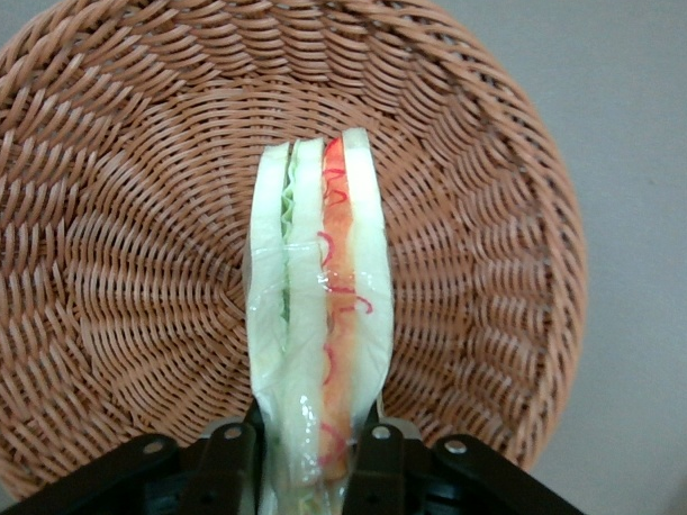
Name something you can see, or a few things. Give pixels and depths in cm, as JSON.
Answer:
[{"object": "sandwich", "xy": [322, 321], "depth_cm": 13.8}, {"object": "basket", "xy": [113, 265], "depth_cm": 23.3}]

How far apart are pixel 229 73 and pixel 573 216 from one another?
173mm

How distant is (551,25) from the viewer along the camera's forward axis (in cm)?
22.4

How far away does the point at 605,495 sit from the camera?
10.19 inches

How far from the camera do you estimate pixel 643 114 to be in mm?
229

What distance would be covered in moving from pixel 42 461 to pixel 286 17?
0.239 meters

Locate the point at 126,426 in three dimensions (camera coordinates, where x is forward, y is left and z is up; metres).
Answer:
(0.242, 0.120, -0.094)

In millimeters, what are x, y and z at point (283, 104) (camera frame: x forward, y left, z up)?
(219, 30, 77)

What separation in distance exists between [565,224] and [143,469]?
6.76 inches

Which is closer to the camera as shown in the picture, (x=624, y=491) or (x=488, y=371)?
(x=488, y=371)

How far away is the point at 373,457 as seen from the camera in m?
0.105

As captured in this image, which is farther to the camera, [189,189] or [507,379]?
[189,189]

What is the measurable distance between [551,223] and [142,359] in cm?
21.7

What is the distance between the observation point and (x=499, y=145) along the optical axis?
0.598 ft

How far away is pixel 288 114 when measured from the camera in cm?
21.9

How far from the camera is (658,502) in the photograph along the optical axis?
0.848 feet

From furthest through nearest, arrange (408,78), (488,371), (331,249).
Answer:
(488,371), (408,78), (331,249)

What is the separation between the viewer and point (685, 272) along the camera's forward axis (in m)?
0.240
